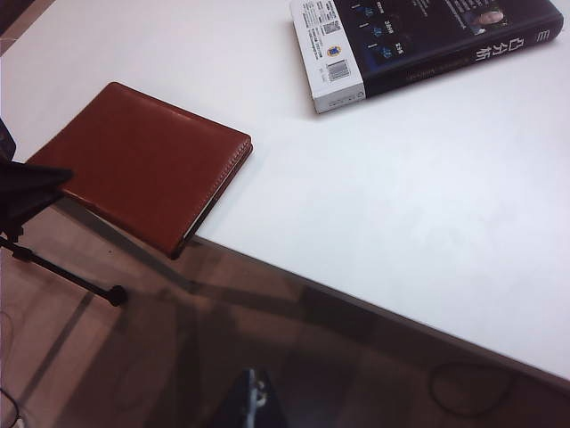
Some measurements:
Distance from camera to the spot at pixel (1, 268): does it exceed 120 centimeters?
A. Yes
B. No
A.
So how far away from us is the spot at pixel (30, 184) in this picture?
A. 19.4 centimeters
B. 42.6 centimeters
B.
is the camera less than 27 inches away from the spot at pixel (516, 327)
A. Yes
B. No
A.
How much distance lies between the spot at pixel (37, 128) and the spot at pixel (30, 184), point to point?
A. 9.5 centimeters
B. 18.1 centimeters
B.
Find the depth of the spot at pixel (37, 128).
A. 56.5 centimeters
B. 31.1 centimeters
A.
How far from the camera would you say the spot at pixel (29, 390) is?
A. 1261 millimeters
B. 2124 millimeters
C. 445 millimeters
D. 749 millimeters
A.
